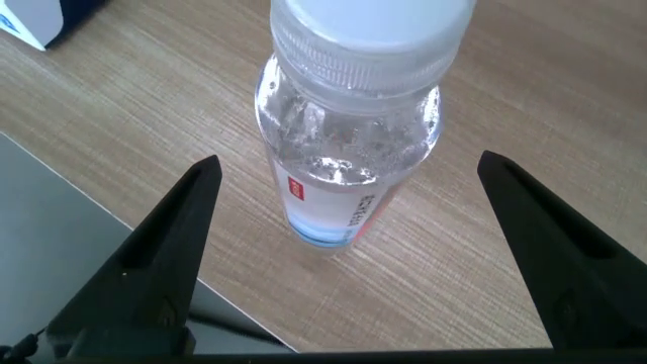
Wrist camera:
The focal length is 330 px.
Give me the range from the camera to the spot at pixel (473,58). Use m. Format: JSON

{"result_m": 0.305}

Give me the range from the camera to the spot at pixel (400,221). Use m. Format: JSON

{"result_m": 0.248}

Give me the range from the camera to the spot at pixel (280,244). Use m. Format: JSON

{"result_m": 0.239}

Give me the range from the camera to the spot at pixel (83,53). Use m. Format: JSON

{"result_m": 0.285}

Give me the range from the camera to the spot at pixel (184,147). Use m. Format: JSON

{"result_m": 0.260}

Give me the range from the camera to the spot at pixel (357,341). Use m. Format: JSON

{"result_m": 0.220}

